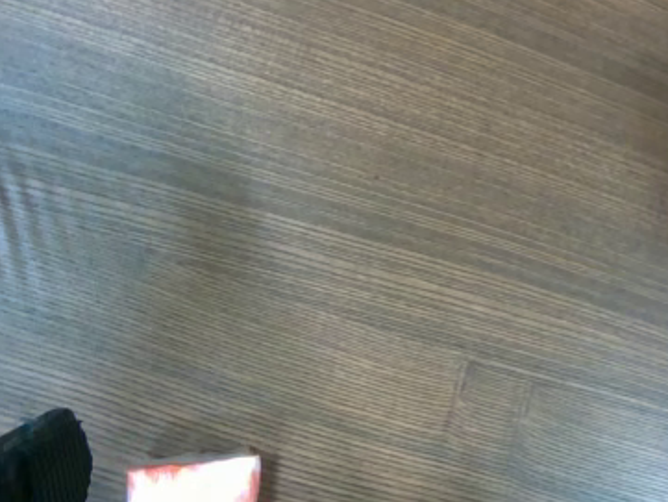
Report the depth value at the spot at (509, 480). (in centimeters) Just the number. 29.4
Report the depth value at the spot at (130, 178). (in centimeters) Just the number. 29.9
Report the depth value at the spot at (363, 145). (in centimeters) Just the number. 31.8
